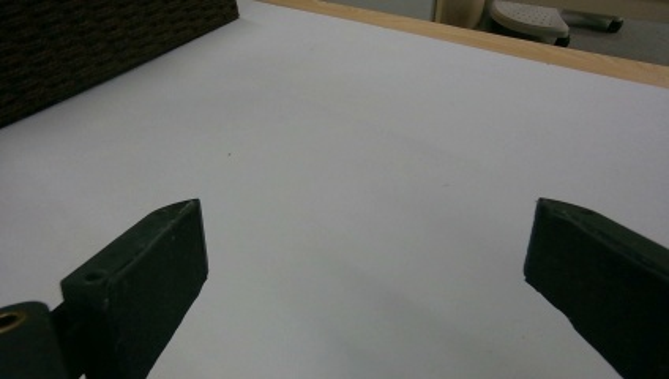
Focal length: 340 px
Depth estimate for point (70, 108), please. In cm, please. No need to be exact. 37 cm
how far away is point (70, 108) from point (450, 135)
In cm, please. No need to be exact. 39 cm
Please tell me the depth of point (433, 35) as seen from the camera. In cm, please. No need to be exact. 47 cm
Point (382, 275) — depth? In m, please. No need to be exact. 0.21 m
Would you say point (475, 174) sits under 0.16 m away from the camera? no
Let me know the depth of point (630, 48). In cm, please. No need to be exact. 150 cm
